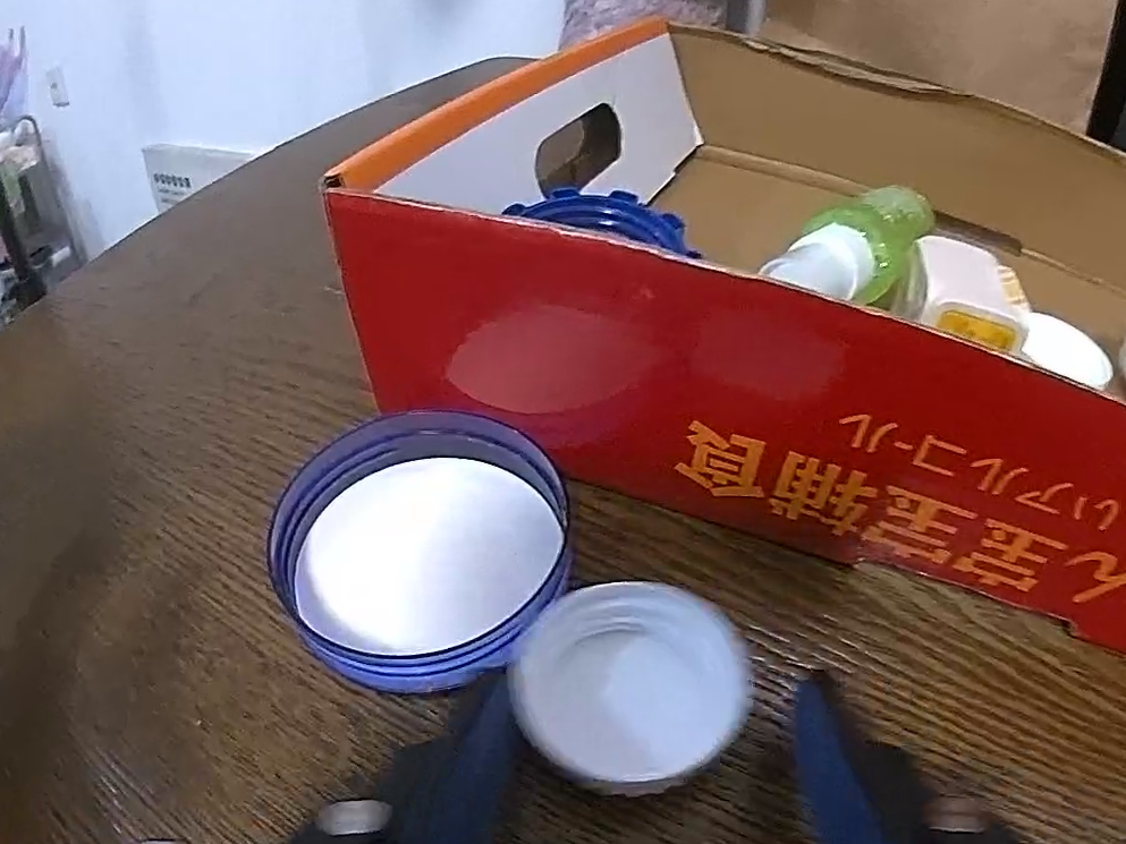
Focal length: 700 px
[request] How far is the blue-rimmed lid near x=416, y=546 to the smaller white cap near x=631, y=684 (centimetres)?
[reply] 6.2 cm.
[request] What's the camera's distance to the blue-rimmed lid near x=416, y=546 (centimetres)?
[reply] 15.0 cm.
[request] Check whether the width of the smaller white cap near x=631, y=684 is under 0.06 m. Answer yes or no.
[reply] Yes.
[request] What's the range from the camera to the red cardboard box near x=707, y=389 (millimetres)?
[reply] 130 mm.
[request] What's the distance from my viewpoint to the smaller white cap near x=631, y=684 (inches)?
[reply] 4.7 in.
